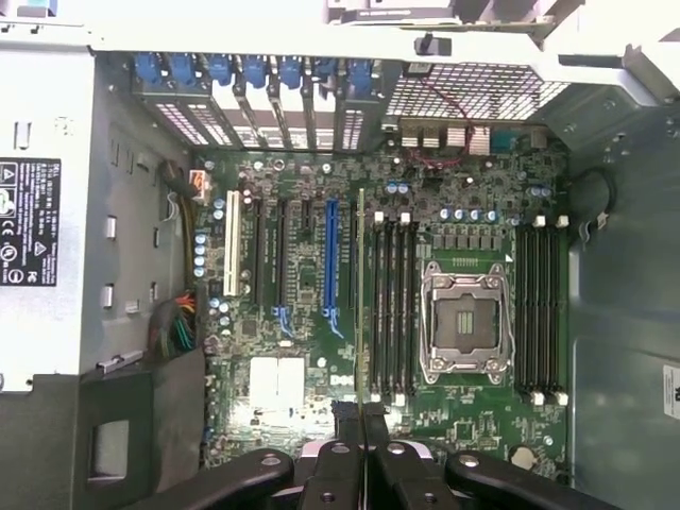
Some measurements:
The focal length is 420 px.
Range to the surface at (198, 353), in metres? 0.317 metres
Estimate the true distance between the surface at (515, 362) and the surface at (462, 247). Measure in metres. 0.109 metres
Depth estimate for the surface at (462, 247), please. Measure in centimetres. 35.5 centimetres
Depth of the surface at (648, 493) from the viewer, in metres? 0.269 metres
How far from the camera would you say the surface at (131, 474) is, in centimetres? 22.4 centimetres
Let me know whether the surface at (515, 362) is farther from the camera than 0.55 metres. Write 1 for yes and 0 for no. 0
